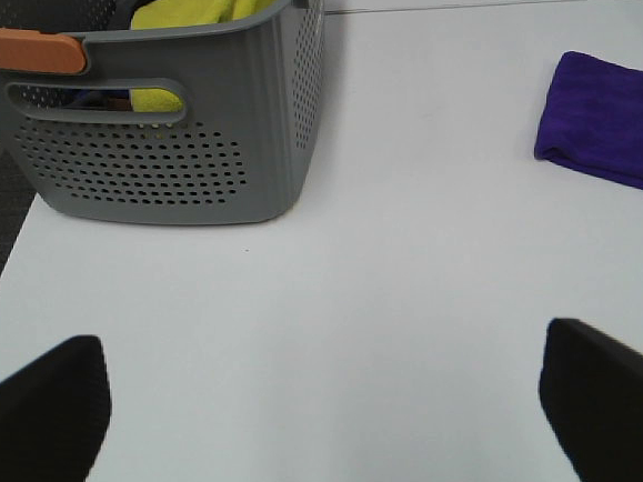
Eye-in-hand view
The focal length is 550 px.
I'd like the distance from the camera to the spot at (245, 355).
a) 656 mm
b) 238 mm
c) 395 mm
c)
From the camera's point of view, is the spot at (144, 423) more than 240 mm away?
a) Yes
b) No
a)
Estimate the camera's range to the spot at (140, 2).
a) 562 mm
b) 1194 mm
a)
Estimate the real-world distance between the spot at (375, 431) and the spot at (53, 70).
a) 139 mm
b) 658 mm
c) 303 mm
c)
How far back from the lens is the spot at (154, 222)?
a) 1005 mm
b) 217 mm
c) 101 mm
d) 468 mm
d)
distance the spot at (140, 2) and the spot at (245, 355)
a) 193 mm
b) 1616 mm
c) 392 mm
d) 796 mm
c)
